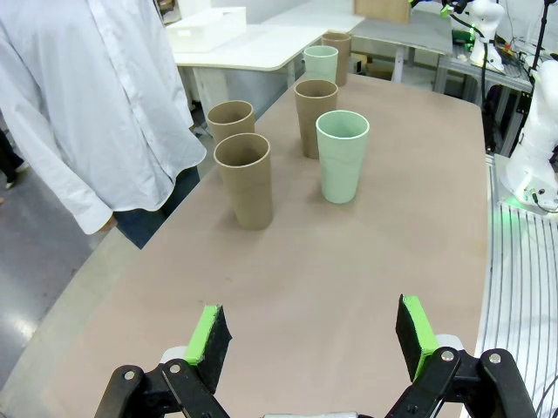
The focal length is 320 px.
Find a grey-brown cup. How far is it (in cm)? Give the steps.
Position in the image: (241, 156)
Opposite edges: (241, 133), (245, 228)
Span in pixels = sqrt((245 - 241)^2 + (228 - 133)^2) = 95 px
Actual span: about 16.9 cm
Distance = focal length * actual span / span in pixels = 320 * 16.9 / 95 = 56.9 cm
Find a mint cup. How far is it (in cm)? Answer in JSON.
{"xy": [343, 158], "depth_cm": 51.1}
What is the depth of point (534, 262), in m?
0.61
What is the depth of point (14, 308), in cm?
142.7
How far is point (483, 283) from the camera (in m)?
0.46
